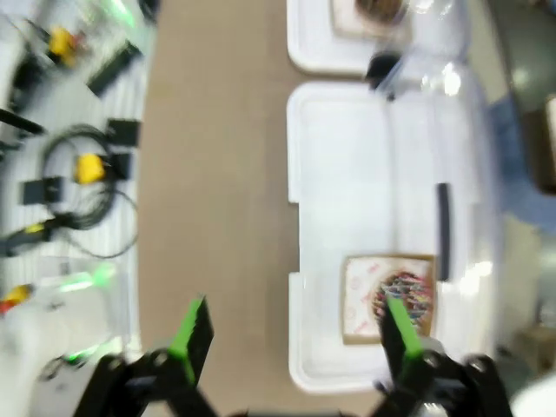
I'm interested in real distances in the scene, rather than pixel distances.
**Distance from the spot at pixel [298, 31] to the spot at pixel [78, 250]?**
625 millimeters

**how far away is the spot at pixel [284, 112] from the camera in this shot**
472 millimeters

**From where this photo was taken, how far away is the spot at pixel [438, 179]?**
463 millimeters

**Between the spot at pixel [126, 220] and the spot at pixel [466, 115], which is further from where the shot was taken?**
the spot at pixel [126, 220]

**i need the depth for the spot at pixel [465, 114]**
465 millimeters

